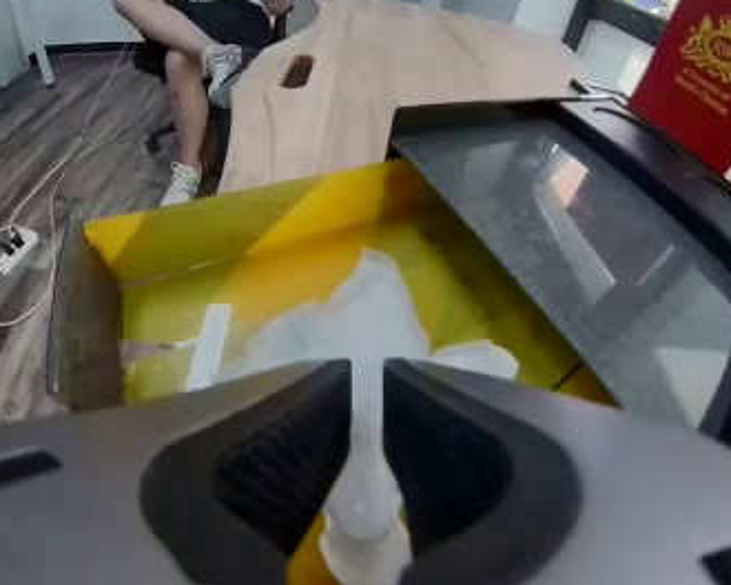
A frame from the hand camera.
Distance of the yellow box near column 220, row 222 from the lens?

It's roughly 15.4cm from the lens.

